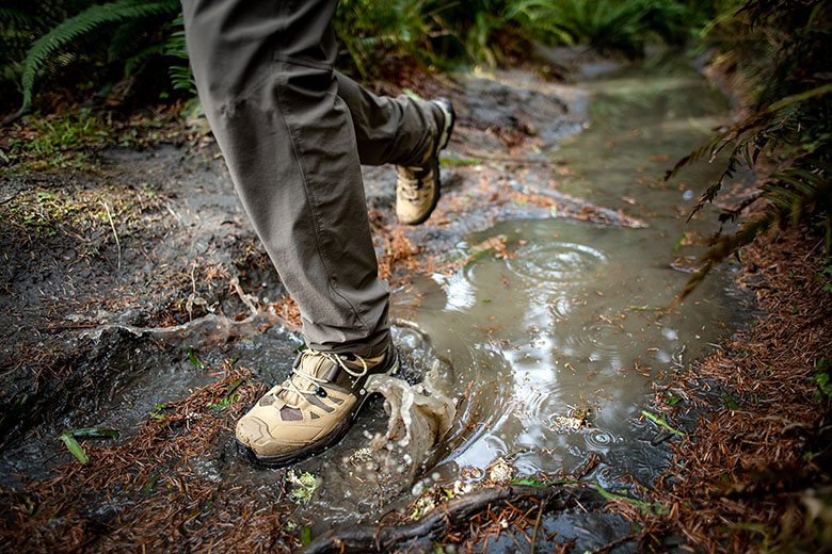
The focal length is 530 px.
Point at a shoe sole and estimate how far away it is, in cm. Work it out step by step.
Pixel: (318, 444)
Edges: (254, 463), (397, 370)
Span in the image = sqrt((397 - 254)**2 + (463 - 370)**2) = 171 px
Actual span ~ 27.7 cm
Depth = focal length * actual span / span in the image = 530 * 27.7 / 171 = 85.9 cm
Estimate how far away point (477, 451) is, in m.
0.846
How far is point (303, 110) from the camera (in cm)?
74.9
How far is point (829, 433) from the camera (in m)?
0.650
